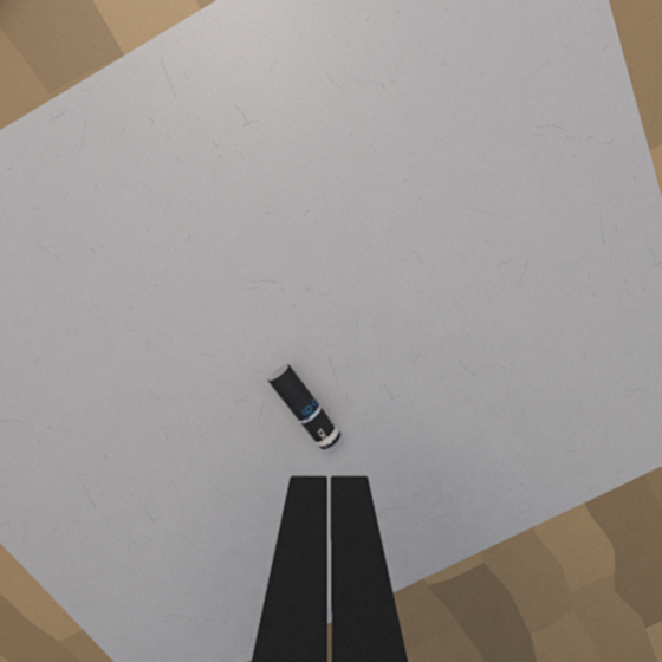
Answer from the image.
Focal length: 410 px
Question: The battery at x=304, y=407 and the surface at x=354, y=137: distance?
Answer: 5.4 in

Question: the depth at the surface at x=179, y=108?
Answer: 7.4 in

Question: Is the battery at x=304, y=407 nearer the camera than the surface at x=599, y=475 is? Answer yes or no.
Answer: yes

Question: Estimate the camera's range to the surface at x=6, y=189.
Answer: 7.6 in

